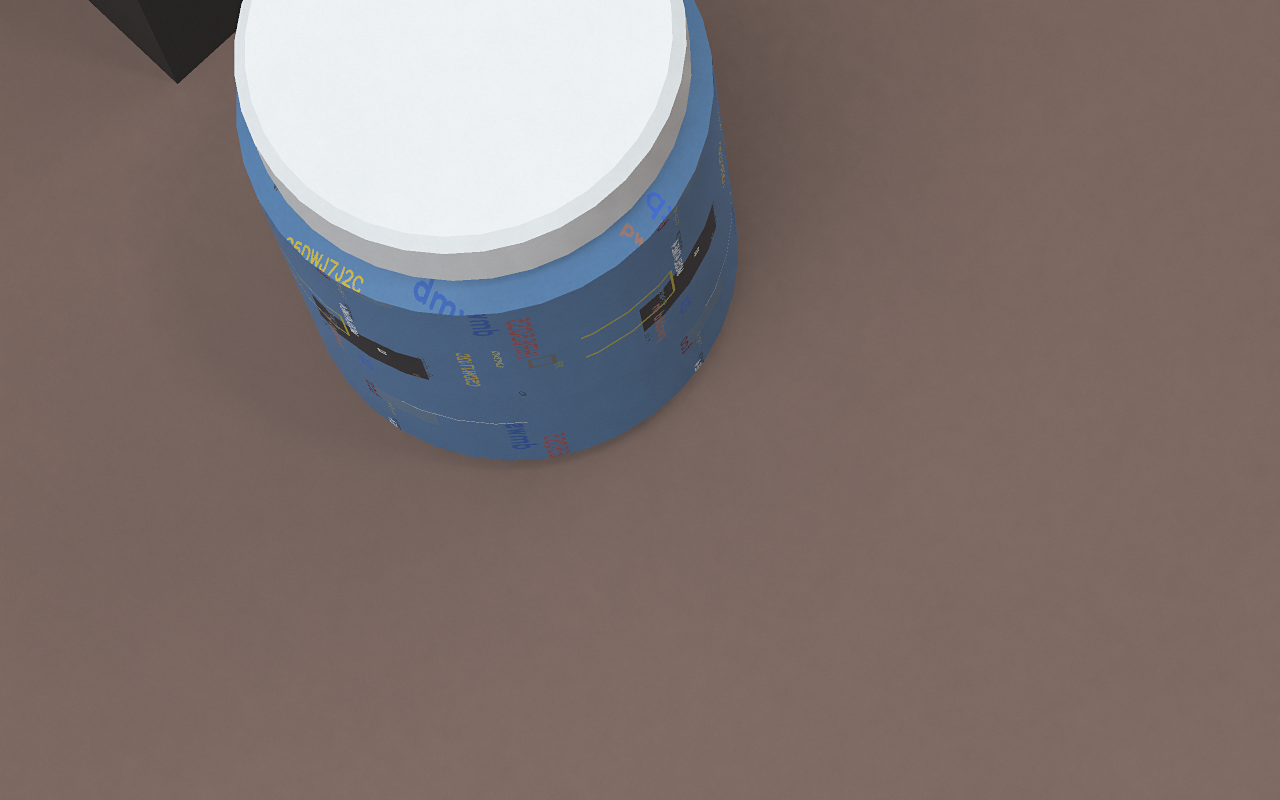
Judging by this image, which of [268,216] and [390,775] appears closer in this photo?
[268,216]

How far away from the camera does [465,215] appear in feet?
1.811

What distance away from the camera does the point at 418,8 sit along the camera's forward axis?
56.4 centimetres

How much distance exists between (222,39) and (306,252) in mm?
110

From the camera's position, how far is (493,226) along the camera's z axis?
1.807ft

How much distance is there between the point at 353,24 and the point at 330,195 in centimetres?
2.9

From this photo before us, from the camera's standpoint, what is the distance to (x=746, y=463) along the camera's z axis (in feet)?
2.088

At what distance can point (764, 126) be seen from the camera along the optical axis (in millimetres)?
658

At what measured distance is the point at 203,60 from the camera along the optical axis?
2.202 ft

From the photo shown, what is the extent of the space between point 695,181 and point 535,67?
0.034 m

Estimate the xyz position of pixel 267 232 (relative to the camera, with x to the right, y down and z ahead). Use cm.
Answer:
(-6.7, -3.0, 65.8)

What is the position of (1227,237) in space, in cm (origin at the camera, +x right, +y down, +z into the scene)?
(10.3, -2.9, 64.3)

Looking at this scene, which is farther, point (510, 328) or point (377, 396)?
point (377, 396)

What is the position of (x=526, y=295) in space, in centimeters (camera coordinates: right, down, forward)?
(-1.8, -1.6, 56.7)

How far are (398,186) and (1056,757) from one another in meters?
0.153

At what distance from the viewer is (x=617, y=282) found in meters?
0.575

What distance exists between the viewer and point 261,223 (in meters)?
0.659

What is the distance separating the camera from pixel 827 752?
2.027 feet

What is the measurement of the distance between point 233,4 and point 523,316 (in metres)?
0.124

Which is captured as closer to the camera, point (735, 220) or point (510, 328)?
point (510, 328)

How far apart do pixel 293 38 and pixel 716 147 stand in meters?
0.072
